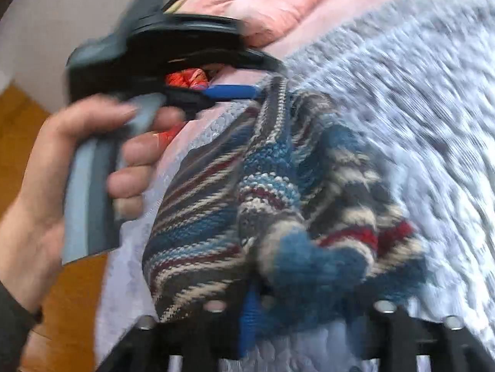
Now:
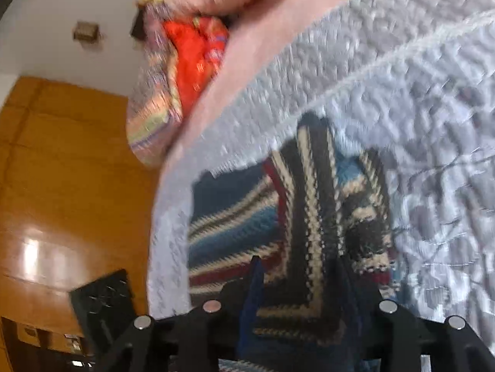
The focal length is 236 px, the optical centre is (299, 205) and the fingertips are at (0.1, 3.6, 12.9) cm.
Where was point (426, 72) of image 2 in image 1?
[361, 61]
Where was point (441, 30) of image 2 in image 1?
[369, 41]
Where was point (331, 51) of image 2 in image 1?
[299, 67]
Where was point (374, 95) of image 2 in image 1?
[327, 78]
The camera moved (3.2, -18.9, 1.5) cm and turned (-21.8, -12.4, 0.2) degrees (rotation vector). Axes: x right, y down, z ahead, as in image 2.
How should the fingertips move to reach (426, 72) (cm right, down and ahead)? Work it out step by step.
Same point in image 1: (361, 61)
Lens distortion: too large to triangulate
Depth by eye ~ 14.6 cm
Right of the camera ~ 10.1 cm
Down from the camera ~ -10.5 cm
From the fingertips = (right, down, depth) - fingertips = (10.1, -10.5, 14.6) - (0.1, 3.6, 12.9) = (10.0, -14.1, 1.7) cm
Between the fingers? no
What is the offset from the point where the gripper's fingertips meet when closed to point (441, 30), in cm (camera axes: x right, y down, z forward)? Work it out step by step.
Same point in image 1: (369, 41)
Lens distortion: too large to triangulate
Depth by eye ~ 13.2 cm
Right of the camera ~ 12.1 cm
Down from the camera ~ -14.9 cm
From the fingertips = (right, down, depth) - fingertips = (12.1, -14.9, 13.2) - (0.1, 3.6, 12.9) = (12.0, -18.5, 0.3) cm
Between the fingers? no
